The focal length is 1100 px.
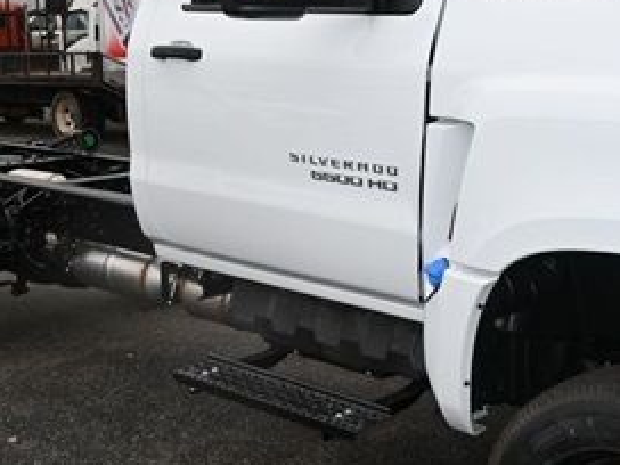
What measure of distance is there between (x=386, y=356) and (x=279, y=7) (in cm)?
111

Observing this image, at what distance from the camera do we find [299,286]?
355cm

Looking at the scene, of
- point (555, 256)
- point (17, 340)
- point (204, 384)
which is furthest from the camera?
point (17, 340)

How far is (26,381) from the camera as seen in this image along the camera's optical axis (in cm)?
542

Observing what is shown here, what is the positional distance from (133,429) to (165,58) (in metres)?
1.77

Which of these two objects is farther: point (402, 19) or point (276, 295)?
point (276, 295)

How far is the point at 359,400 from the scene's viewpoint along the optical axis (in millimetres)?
3437

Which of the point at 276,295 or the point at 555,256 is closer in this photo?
the point at 555,256

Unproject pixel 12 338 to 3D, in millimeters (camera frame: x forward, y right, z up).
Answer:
(6182, -1661, -589)

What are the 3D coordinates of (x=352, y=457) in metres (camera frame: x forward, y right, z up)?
(4.41, 0.17, -0.89)

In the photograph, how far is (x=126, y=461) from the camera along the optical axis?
443 centimetres

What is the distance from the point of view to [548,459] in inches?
103

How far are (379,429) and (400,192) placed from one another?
186 centimetres

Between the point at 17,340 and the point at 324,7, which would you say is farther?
the point at 17,340

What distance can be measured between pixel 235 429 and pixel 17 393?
1.20m

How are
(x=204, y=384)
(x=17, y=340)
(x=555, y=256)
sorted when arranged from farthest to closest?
1. (x=17, y=340)
2. (x=204, y=384)
3. (x=555, y=256)

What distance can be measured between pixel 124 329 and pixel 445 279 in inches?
146

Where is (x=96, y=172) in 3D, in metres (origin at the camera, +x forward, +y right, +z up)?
(5.91, -1.15, 0.33)

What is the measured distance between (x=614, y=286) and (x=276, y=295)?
1.24 metres

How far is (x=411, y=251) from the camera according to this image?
3083 millimetres

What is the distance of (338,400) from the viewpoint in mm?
3426

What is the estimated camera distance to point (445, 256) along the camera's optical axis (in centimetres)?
295

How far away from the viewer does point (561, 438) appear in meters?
2.59
